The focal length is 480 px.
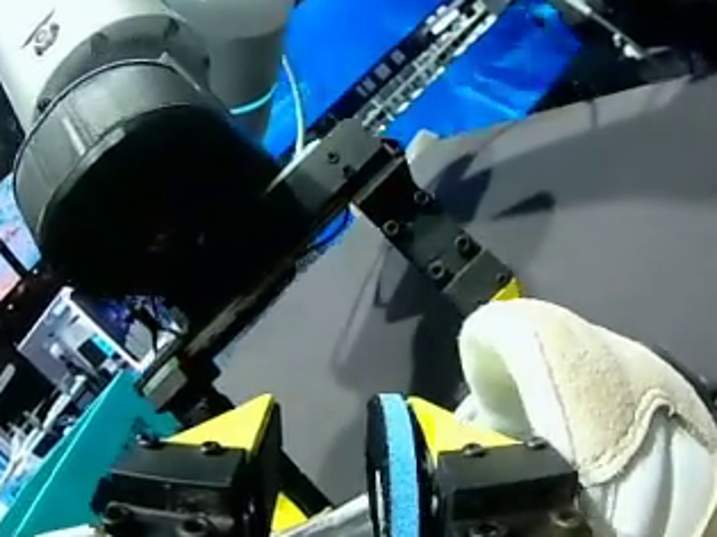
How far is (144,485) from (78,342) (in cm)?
618.0

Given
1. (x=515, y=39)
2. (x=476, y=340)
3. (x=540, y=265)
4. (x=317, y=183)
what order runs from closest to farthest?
(x=476, y=340), (x=317, y=183), (x=540, y=265), (x=515, y=39)

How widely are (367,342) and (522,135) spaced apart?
0.30 metres

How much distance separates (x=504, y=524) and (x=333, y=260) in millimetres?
732

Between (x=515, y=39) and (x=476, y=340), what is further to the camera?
(x=515, y=39)

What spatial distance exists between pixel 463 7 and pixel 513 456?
2.67 meters

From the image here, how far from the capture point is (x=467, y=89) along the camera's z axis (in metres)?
2.34

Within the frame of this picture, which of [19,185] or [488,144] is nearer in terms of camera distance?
[19,185]

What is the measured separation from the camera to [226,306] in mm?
172

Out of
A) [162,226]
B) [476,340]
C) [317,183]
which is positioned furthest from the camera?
[317,183]

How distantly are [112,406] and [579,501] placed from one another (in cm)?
55.3

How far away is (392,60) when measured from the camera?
2315 mm

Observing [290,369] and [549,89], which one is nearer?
[290,369]

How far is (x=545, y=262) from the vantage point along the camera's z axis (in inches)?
12.43

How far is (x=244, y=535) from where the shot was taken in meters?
0.08

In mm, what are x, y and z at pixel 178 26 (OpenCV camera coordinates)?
(-79, -103, 180)

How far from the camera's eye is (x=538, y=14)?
227.8 centimetres

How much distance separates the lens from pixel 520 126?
1.845 ft

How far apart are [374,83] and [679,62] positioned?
1.50 meters

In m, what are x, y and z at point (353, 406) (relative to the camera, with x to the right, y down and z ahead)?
(-0.004, 0.111, 0.378)

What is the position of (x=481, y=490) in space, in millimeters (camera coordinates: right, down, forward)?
(20, 38, 74)

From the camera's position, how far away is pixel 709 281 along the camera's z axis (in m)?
0.18

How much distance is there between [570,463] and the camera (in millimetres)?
80
